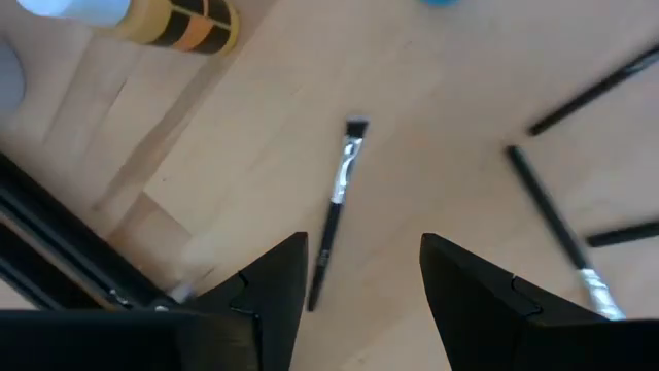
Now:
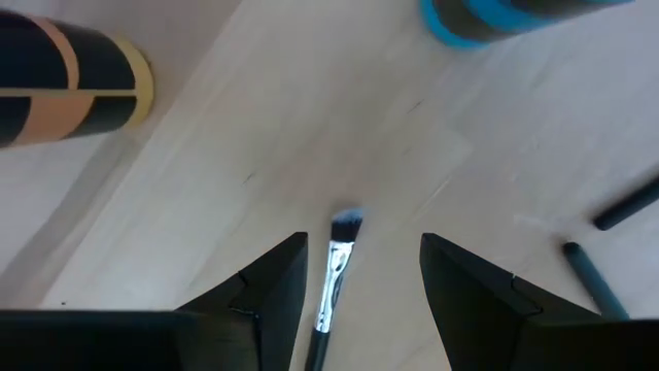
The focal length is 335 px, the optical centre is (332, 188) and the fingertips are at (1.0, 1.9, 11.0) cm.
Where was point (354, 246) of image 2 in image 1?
[363, 140]
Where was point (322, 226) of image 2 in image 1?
[341, 125]
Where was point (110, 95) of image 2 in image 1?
[219, 26]
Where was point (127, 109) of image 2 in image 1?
[224, 39]
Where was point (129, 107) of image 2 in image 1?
[226, 38]
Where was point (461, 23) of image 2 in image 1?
out of view
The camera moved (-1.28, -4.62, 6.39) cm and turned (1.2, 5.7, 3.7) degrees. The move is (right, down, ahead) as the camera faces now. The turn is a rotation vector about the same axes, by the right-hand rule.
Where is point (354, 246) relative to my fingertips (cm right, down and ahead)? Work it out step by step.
In image 1: (363, 140)
Lens distortion: small
Corrected for the turn = (363, 140) rotated by (-1.2, -5.7, -3.7) degrees = (327, 146)
Disparity in y = 146 − 246 = -100 px
Pixels from centre = 146 − 188 = -42 px
Depth = (focal length × move down − pixels from centre × move ahead) / disparity = (335 × (-4.62) − (-42) × 6.39) / (-100) = (-1547.7 − (-268.38)) / (-100) = -1279.32 / (-100) = 12.8 cm
Right of the camera = (x − centre x) × depth / focal length = (354 − 332) × 12.8 / 335 = 0.8 cm
Down from the camera = (y − centre y) × depth / focal length = (246 − 188) × 12.8 / 335 = 2.2 cm
From the fingertips = (right, down, depth) − fingertips = (0.8, 2.2, 12.8) − (1.0, 1.9, 11.0) = (-0.2, 0.3, 1.8) cm
Would closing now pinch that exact spot? no
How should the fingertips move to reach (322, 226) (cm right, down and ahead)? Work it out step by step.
In image 1: (341, 125)
Lens distortion: small
Corrected for the turn = (341, 125) rotated by (-1.2, -5.7, -3.7) degrees = (304, 133)
Disparity in y = 133 − 226 = -93 px
Pixels from centre = 133 − 188 = -55 px
Depth = (focal length × move down − pixels from centre × move ahead) / disparity = (335 × (-4.62) − (-55) × 6.39) / (-93) = (-1547.7 − (-351.45)) / (-93) = -1196.25 / (-93) = 12.9 cm
Right of the camera = (x − centre x) × depth / focal length = (322 − 332) × 12.9 / 335 = -0.4 cm
Down from the camera = (y − centre y) × depth / focal length = (226 − 188) × 12.9 / 335 = 1.5 cm
From the fingertips = (right, down, depth) − fingertips = (-0.4, 1.5, 12.9) − (1.0, 1.9, 11.0) = (-1.4, -0.4, 1.9) cm
Would closing now pinch that exact spot? no
